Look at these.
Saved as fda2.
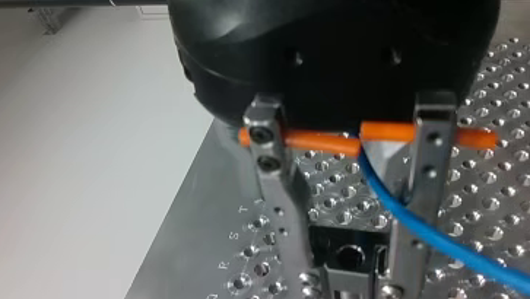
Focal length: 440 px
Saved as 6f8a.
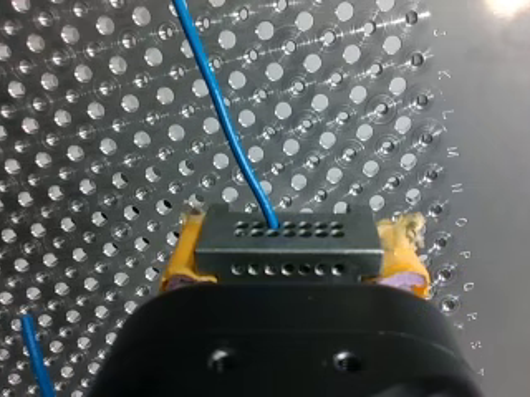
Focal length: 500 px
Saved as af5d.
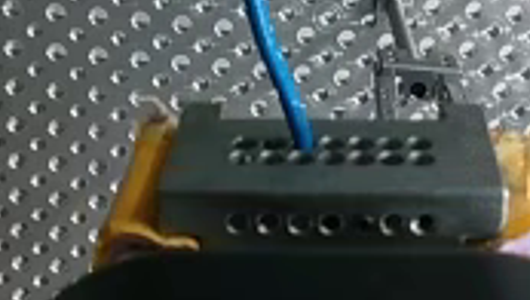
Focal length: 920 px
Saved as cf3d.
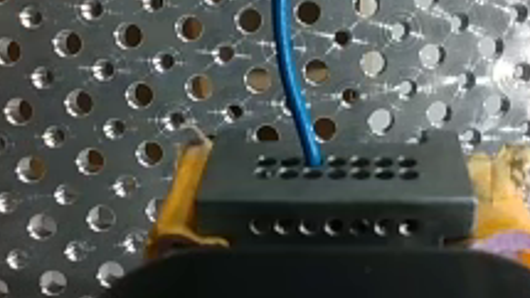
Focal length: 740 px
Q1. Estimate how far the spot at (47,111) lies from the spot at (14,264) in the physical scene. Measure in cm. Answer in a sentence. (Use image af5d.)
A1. Measured point to point, the spot at (14,264) and the spot at (47,111) are 10cm apart.

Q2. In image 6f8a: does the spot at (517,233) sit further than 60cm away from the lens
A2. Nope.

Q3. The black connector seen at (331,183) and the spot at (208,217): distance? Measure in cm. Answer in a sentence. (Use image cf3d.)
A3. Measured in 3D, the distance from the black connector seen at (331,183) to the spot at (208,217) is 2cm.

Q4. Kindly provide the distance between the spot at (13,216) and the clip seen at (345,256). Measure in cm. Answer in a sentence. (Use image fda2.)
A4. The vector from the spot at (13,216) to the clip seen at (345,256) has a length of 144cm.

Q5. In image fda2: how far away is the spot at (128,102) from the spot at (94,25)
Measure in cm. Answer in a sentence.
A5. The spot at (128,102) lies at a distance from the spot at (94,25) of about 66cm.

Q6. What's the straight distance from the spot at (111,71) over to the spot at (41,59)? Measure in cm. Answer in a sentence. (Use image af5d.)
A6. The real-world distance between the spot at (111,71) and the spot at (41,59) is approximately 4cm.

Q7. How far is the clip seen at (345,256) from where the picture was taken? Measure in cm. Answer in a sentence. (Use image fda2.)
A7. The depth of the clip seen at (345,256) is 10cm.

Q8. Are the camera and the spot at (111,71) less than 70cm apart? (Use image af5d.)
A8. Yep.

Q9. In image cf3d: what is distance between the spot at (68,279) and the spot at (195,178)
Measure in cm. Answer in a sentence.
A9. Taking depth into account, the spot at (68,279) and the spot at (195,178) are 18cm apart.

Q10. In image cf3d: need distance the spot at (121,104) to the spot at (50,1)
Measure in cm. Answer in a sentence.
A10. The vector from the spot at (121,104) to the spot at (50,1) has a length of 4cm.

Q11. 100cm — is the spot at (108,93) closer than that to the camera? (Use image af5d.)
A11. Yep.

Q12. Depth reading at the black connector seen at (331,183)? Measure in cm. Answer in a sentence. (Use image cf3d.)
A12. From where the picture was taken, the black connector seen at (331,183) is about 11cm away.

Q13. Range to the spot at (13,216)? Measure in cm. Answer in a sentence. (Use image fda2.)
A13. The distance from the camera to the spot at (13,216) comes out to 132cm.

